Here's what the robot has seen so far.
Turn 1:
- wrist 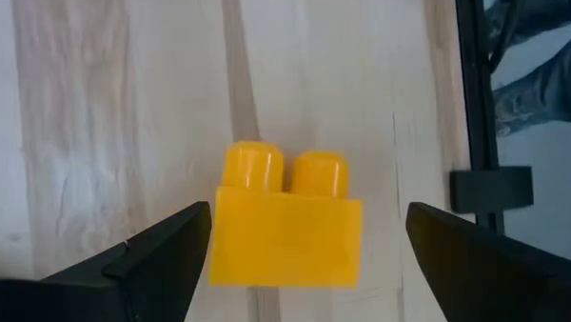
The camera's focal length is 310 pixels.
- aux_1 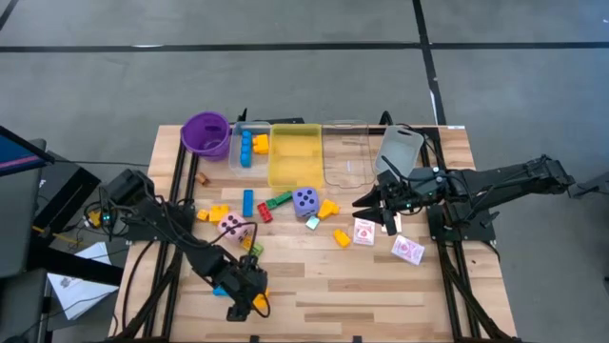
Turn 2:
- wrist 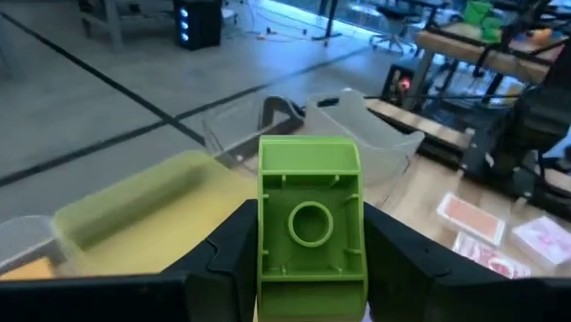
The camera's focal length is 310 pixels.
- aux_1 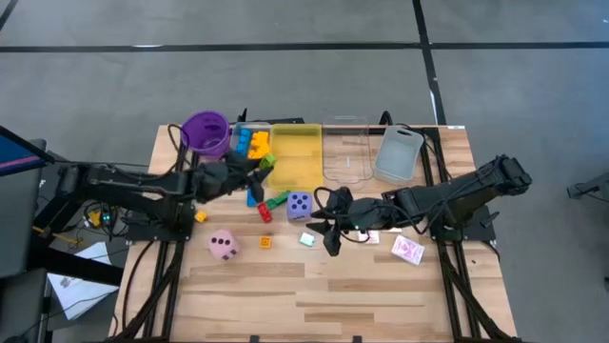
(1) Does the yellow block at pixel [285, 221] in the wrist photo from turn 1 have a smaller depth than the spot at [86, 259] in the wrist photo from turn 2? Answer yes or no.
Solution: yes
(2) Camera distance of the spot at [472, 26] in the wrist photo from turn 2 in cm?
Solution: 199.4 centimeters
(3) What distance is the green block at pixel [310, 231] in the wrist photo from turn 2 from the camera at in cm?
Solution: 9.5 centimeters
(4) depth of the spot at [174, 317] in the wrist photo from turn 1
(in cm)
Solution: 7.9 centimeters
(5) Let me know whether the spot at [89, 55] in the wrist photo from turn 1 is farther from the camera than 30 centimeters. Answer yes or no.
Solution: no
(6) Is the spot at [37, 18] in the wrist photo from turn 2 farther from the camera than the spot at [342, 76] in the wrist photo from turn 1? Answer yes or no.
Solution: yes
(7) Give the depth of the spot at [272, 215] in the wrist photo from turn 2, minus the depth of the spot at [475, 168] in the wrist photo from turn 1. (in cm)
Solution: -9.0 centimeters
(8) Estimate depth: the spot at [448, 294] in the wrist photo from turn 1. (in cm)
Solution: 8.5 centimeters
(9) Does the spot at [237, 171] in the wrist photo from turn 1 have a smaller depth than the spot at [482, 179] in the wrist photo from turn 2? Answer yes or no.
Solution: yes
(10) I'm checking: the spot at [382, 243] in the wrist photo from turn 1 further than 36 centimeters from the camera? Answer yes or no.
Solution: no
